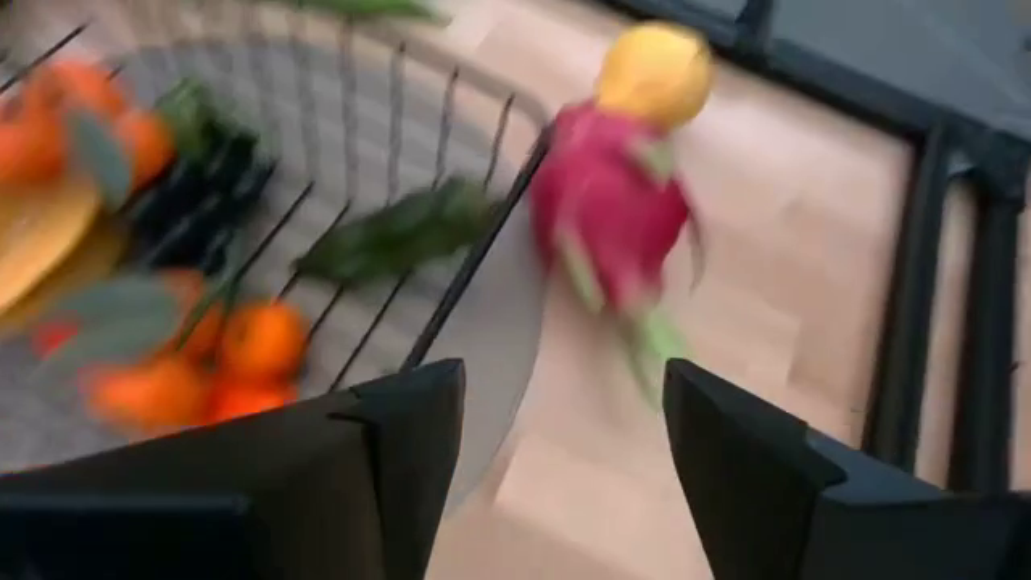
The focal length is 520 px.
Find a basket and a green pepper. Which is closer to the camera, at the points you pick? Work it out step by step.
Basket: pixel (377, 118), depth ≈ 37.4 cm
Green pepper: pixel (409, 234), depth ≈ 27.9 cm
Comparison: 27.9 < 37.4
Answer: green pepper
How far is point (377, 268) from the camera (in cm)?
29.5
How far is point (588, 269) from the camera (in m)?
0.278
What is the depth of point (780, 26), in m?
0.442
